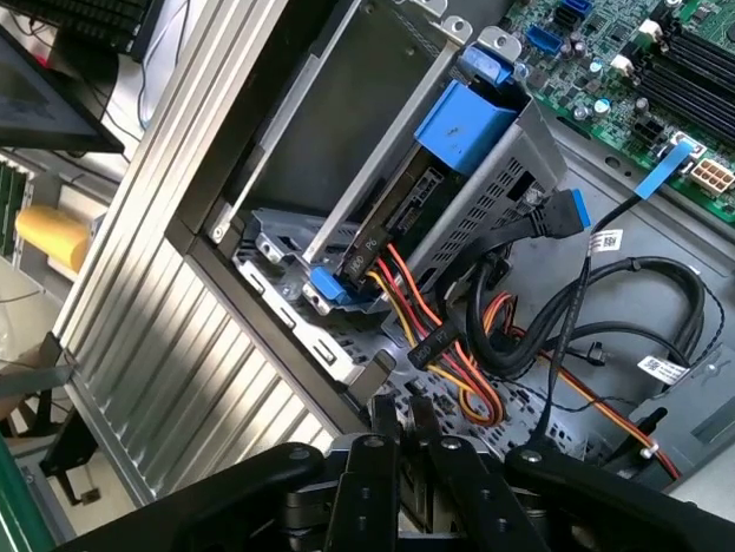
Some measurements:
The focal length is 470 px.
Can you estimate how far the surface at x=111, y=400 is from the surface at x=118, y=228?
A) 0.336 m
B) 0.206 m
B) 0.206 m

Can you estimate how far the surface at x=284, y=265 is from the surface at x=126, y=382?
A) 0.418 m
B) 0.220 m
A) 0.418 m

Can you estimate how far the surface at x=565, y=97 is from the surface at x=539, y=505?
A) 0.915 m
B) 0.262 m
C) 0.490 m
B) 0.262 m

